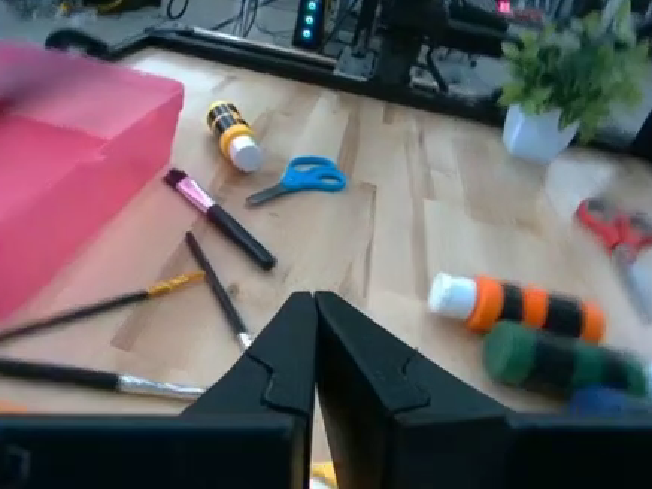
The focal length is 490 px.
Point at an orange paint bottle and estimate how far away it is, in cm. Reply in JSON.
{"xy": [479, 300], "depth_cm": 29.7}
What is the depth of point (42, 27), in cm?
371.1
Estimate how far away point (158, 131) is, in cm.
38.3
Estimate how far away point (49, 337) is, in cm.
24.9
